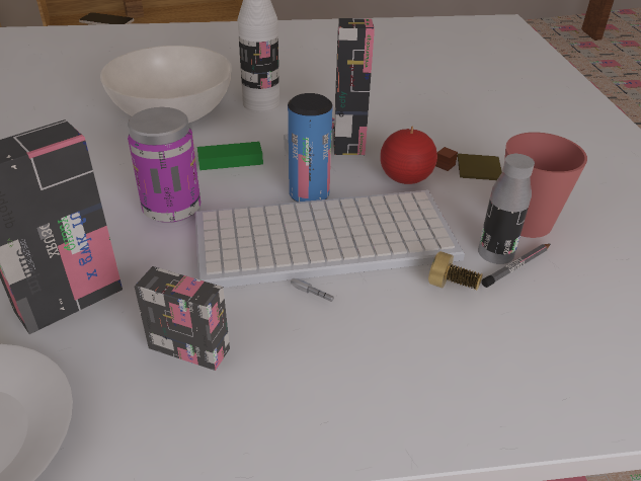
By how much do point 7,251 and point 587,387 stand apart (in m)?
0.547

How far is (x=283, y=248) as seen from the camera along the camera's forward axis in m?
0.703

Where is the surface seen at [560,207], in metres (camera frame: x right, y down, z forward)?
(0.282, -0.039, 0.727)

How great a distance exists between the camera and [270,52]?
93.8 centimetres

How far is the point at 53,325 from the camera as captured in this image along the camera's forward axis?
2.062 ft

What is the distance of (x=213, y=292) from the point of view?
1.801ft

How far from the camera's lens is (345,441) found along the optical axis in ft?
1.745

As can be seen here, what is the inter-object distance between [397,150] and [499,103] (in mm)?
329

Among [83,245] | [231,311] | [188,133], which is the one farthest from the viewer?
[188,133]

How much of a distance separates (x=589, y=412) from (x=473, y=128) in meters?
0.524

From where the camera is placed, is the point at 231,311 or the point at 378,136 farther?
the point at 378,136

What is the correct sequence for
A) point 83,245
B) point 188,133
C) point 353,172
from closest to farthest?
point 83,245
point 188,133
point 353,172

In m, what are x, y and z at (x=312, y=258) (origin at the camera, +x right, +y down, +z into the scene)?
(-0.009, 0.020, 0.691)

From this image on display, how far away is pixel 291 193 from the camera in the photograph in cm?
80.0

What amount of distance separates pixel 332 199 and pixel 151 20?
1.493 meters

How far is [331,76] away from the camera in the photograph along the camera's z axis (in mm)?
1103

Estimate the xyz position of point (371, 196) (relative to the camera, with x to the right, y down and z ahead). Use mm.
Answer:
(64, -55, 786)

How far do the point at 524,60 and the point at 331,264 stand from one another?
71.7 cm

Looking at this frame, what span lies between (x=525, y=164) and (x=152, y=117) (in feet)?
1.367

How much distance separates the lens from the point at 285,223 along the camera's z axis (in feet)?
2.438

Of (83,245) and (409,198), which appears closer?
(83,245)

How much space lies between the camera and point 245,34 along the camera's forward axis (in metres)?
0.919

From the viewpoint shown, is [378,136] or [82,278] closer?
[82,278]
